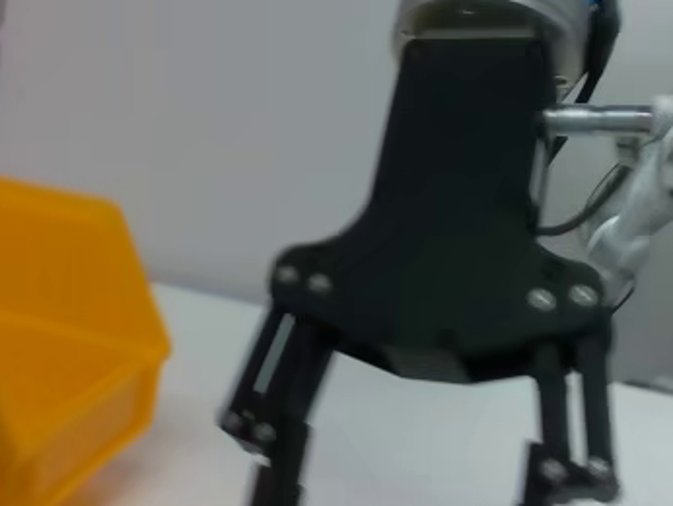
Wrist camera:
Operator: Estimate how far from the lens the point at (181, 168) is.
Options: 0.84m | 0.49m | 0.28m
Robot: 0.84m
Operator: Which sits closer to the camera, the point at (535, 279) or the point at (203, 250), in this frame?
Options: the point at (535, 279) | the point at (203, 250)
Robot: the point at (535, 279)
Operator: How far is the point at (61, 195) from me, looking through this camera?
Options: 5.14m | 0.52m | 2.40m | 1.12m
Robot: 0.52m
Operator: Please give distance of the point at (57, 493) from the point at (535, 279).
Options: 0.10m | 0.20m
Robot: 0.20m
